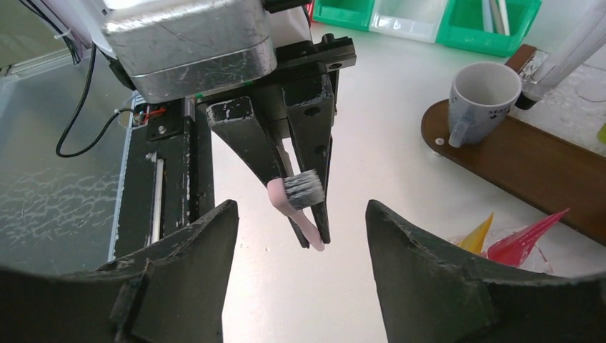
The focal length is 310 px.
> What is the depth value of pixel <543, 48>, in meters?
About 0.492 meters.
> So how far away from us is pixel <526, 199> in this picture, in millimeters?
About 359 millimeters.
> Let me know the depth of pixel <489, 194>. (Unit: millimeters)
About 388 millimeters.
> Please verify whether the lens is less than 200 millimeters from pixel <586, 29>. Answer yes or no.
No.
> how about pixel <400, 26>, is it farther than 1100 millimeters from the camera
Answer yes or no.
No.
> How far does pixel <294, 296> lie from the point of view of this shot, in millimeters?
About 373 millimeters.
